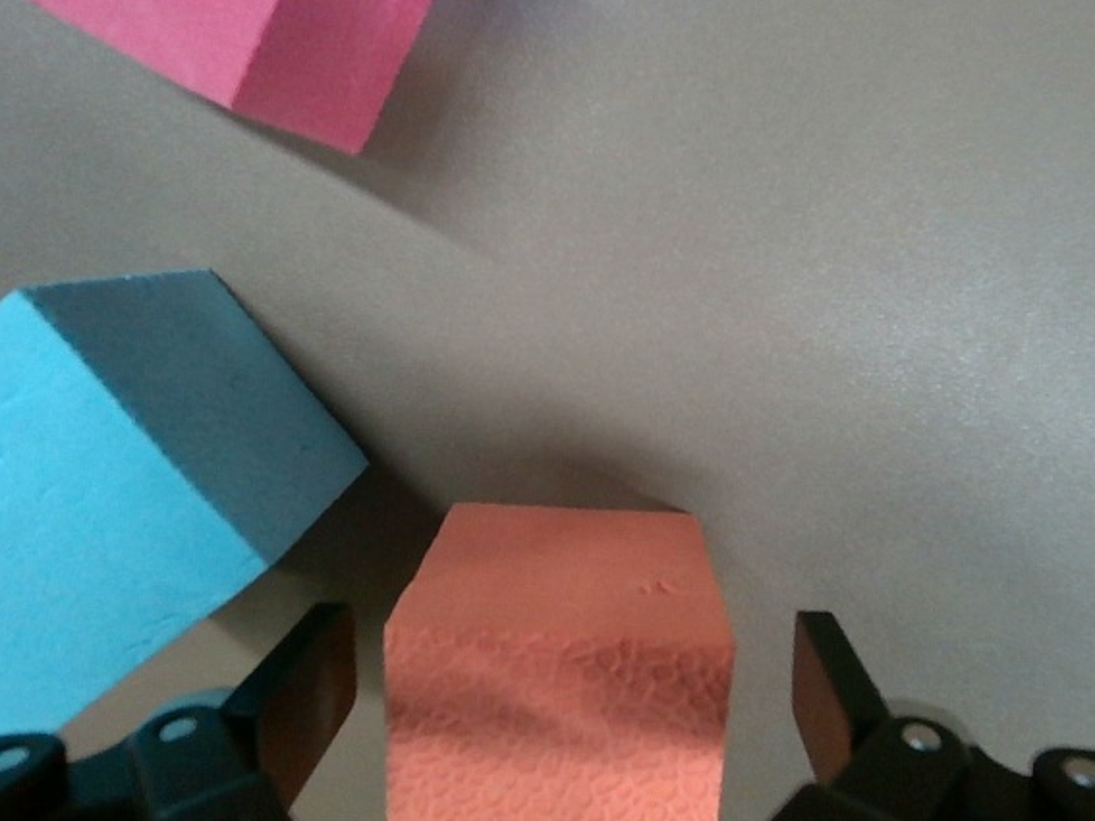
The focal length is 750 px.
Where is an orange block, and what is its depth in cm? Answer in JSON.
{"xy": [561, 669], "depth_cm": 12.6}
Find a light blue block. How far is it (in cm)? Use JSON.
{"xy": [143, 476], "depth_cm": 12.2}
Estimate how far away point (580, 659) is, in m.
0.126
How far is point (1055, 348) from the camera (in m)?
0.183
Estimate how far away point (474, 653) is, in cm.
12.5
